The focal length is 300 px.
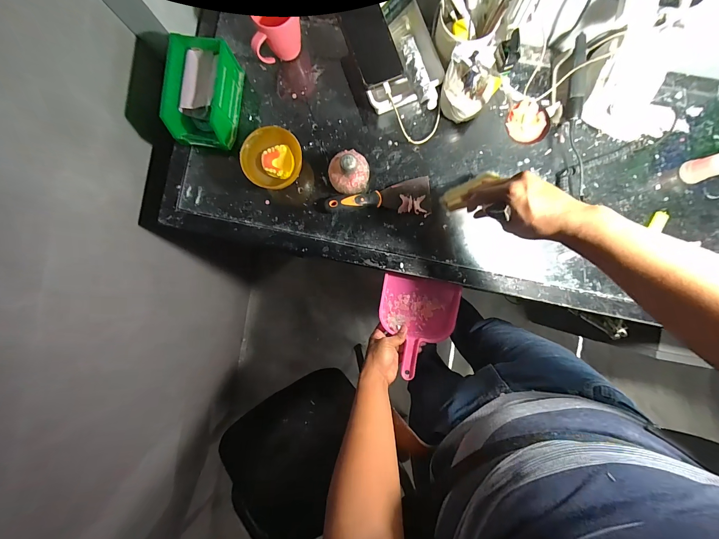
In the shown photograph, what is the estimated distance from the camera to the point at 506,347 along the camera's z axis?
0.64 metres

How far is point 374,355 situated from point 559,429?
302 millimetres

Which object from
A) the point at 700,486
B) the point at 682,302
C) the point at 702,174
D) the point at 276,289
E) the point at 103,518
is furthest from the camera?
the point at 276,289

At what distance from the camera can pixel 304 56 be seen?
0.60 metres

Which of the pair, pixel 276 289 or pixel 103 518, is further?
pixel 276 289

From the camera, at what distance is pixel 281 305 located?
4.337ft

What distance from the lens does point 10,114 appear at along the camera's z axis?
390 millimetres

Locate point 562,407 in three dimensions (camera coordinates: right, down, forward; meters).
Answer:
(0.235, 0.160, 0.350)

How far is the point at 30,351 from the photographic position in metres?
0.47

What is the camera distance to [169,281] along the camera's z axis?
2.518ft

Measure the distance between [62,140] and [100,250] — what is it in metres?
0.20

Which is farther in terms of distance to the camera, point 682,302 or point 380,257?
point 380,257

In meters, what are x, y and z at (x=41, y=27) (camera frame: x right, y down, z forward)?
(-0.453, -0.345, 0.431)

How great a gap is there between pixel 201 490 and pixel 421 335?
107.8 cm

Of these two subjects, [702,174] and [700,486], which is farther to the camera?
[702,174]

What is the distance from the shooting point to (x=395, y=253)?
1.960ft

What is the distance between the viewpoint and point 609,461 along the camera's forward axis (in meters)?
0.26

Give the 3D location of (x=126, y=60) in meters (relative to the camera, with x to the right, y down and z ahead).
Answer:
(-0.432, -0.387, 0.559)

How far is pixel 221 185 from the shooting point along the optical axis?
60.2cm

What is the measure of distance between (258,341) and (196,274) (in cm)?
53.0

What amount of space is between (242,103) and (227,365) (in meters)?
0.97

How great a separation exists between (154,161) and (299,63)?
1.227 ft

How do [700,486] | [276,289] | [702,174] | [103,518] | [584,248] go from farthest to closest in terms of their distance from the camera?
[276,289] > [103,518] > [702,174] > [584,248] > [700,486]
